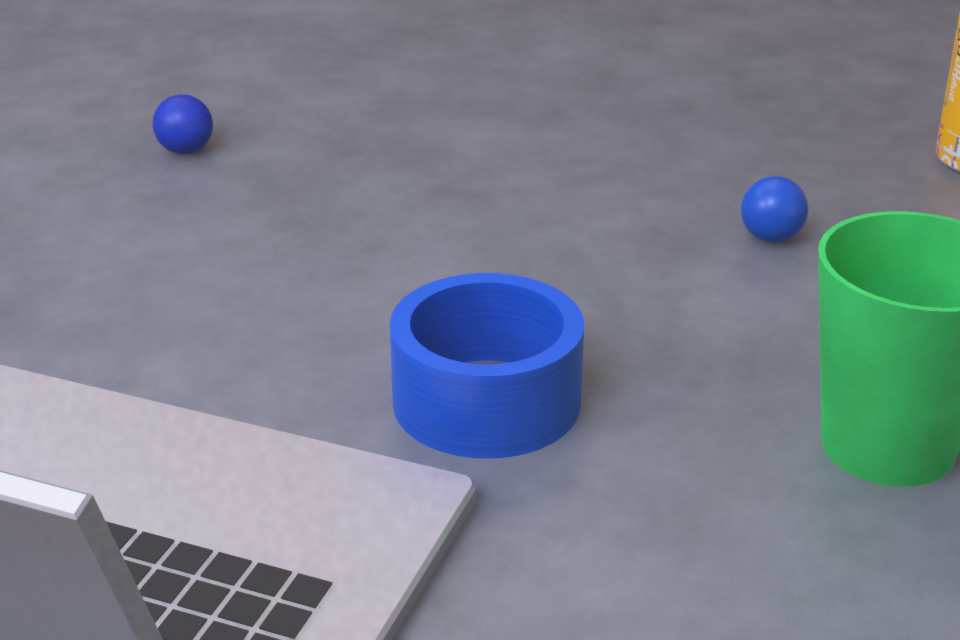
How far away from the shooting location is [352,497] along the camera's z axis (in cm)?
67.6

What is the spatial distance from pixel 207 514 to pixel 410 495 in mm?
91

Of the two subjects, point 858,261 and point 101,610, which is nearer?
point 101,610

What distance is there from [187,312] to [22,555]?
1.464ft

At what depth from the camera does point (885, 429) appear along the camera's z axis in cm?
68.2

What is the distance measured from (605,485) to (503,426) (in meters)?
0.056

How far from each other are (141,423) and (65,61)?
0.513 metres

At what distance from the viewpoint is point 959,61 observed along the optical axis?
3.118 ft

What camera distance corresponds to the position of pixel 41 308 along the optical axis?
83.8cm

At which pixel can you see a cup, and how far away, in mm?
(891, 346), 653 mm

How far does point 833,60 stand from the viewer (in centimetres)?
114.7

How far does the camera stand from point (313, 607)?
0.615 m

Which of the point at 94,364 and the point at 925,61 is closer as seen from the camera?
the point at 94,364

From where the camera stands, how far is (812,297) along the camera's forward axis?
84.8cm

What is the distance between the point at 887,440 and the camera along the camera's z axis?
2.248ft

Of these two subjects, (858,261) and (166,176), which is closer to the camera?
(858,261)

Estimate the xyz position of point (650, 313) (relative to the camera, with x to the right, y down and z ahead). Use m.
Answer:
(0.095, -0.004, 0.833)

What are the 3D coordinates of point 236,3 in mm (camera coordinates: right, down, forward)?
(-204, -266, 1254)
